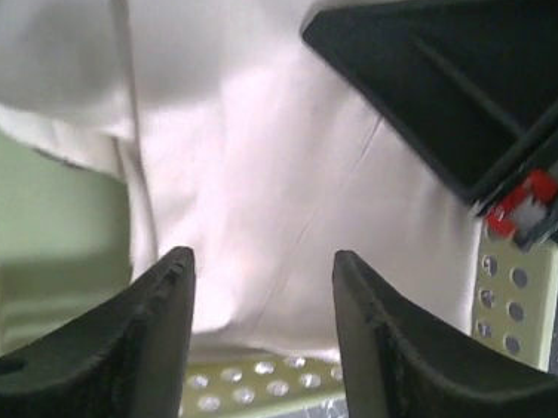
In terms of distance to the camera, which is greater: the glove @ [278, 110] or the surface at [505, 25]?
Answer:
glove @ [278, 110]
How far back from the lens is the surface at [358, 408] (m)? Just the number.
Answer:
0.102
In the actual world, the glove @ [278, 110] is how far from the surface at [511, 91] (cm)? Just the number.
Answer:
7.6
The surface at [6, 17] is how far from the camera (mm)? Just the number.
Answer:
157
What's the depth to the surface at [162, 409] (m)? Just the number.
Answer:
0.099
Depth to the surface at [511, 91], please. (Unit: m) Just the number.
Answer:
0.163
